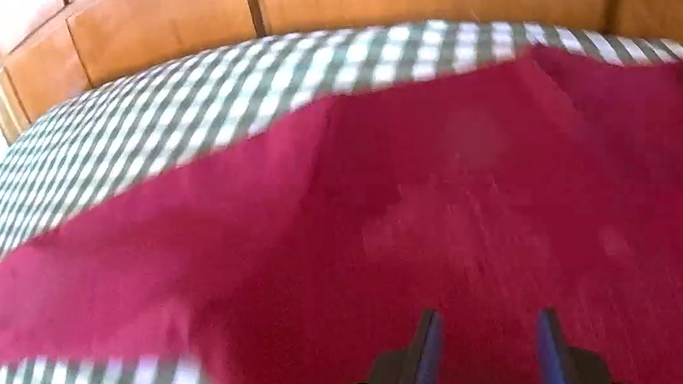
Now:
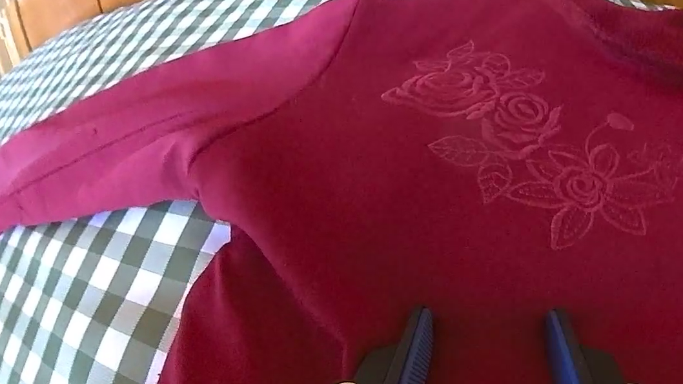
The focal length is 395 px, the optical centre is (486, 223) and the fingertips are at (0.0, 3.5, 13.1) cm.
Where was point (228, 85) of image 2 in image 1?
[212, 222]
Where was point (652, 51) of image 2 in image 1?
[652, 122]
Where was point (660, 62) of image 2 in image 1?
[660, 130]
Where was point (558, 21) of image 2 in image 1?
[550, 109]
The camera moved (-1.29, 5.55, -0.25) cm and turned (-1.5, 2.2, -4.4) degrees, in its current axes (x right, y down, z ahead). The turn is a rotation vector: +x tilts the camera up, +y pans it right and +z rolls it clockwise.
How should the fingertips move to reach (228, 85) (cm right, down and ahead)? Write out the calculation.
In image 1: (212, 222)
Lens distortion: too large to triangulate
Estimated depth: about 16.7 cm
Right of the camera: about -13.7 cm
Down from the camera: about -7.3 cm
From the fingertips = (right, down, depth) - fingertips = (-13.7, -7.3, 16.7) - (0.0, 3.5, 13.1) = (-13.7, -10.8, 3.6) cm
Between the fingers? no
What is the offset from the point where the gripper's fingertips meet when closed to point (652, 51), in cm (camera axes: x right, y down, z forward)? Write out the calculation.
In image 1: (652, 122)
Lens distortion: too large to triangulate
Estimated depth: about 21.8 cm
Right of the camera: about 10.6 cm
Down from the camera: about -10.9 cm
From the fingertips = (right, down, depth) - fingertips = (10.6, -10.9, 21.8) - (0.0, 3.5, 13.1) = (10.6, -14.4, 8.7) cm
Between the fingers? no
